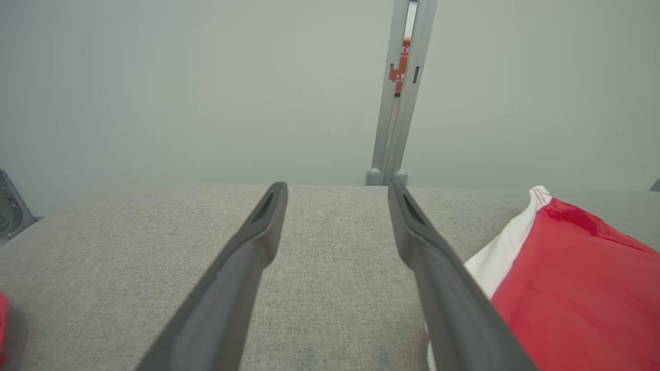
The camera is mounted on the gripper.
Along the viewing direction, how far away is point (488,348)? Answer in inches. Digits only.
1.9
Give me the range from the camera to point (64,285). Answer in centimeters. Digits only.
19.8
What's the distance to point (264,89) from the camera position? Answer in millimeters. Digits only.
558
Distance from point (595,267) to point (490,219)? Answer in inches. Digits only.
4.0
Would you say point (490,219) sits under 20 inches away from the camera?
yes
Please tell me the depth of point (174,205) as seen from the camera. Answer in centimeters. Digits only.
30.1
